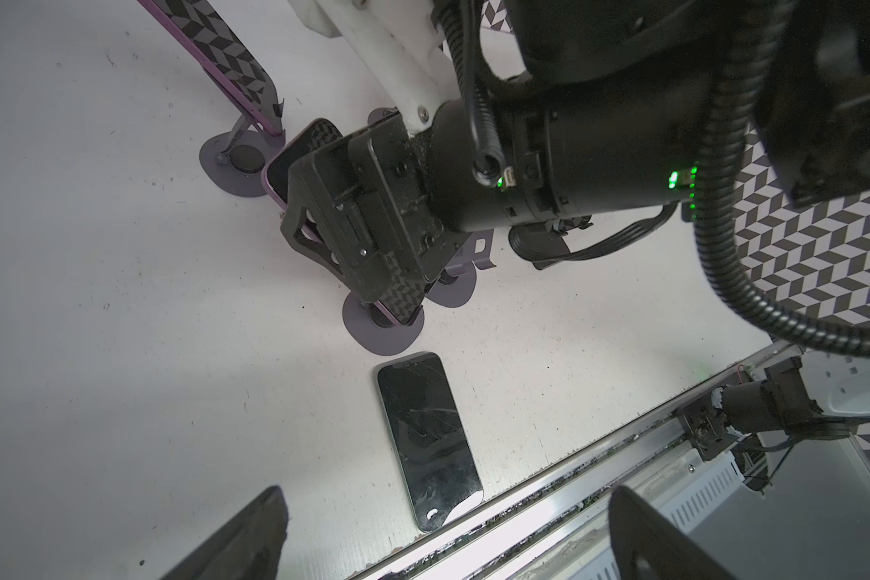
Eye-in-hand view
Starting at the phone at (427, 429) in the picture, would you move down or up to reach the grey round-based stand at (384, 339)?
up
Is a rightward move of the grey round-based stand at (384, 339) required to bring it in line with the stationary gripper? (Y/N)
Y
